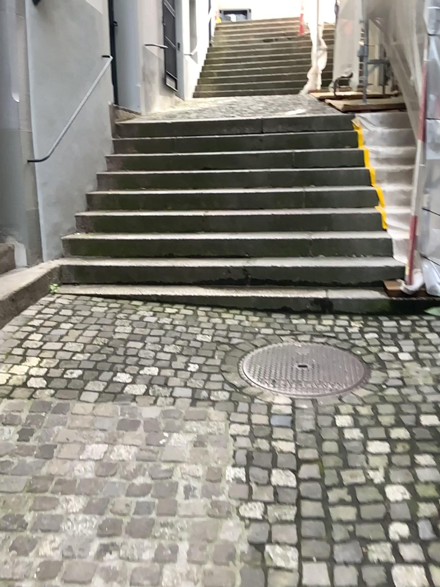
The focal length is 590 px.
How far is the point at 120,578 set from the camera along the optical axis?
1.93 metres

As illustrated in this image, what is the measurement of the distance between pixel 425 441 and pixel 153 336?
1.75 meters

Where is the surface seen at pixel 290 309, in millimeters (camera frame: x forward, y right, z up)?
(4174, 503, -108)

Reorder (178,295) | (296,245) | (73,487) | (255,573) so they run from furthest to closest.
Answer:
(296,245)
(178,295)
(73,487)
(255,573)

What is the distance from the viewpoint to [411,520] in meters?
2.12

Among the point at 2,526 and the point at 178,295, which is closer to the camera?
the point at 2,526

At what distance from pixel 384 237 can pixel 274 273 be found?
97cm

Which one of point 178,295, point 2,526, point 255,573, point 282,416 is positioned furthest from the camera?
point 178,295

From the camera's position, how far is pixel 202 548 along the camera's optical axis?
204 centimetres

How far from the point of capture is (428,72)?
405 cm

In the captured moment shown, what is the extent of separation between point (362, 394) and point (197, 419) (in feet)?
2.83

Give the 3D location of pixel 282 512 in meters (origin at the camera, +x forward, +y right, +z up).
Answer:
(2.20, 0.23, -0.80)

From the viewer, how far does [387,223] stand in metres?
4.82

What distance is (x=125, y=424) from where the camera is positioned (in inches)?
108

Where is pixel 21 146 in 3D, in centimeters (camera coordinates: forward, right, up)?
(430, -148, 109)

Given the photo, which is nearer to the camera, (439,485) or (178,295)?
(439,485)

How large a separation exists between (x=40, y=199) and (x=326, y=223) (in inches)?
92.1

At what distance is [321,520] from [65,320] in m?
2.25

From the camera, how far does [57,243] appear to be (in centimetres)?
497

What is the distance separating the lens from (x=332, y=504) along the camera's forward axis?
2.23 m

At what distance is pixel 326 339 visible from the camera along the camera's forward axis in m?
3.73

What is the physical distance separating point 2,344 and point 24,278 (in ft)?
2.44

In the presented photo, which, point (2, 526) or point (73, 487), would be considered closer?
point (2, 526)
